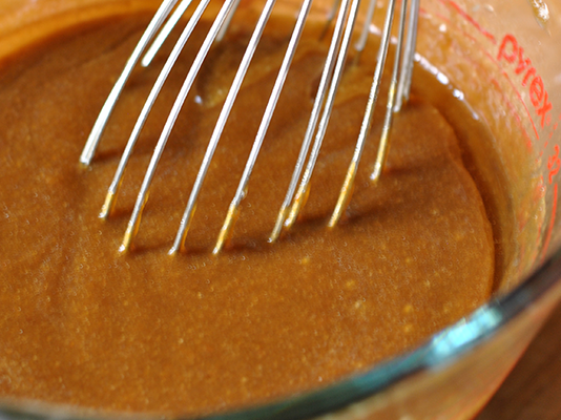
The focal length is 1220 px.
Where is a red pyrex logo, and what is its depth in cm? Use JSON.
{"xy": [526, 76], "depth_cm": 29.4}
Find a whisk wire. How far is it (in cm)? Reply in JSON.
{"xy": [217, 29], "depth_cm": 26.4}
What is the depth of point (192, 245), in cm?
27.3
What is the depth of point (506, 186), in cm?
29.8
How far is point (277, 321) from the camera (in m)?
0.257
